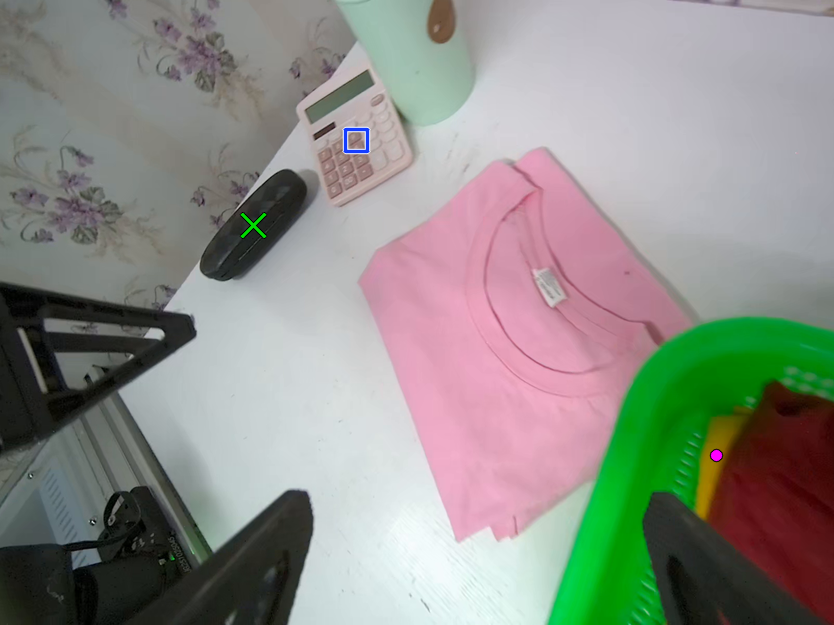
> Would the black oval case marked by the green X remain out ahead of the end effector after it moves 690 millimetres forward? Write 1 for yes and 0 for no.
0
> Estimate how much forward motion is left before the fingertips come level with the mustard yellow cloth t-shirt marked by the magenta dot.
95 millimetres.
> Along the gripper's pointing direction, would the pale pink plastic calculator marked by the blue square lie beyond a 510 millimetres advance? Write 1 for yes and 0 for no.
0
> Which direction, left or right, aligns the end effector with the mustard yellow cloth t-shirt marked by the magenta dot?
Right.
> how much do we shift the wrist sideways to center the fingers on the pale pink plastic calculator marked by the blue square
Left: 136 millimetres.
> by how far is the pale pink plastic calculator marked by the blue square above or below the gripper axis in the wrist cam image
Up: 71 millimetres.
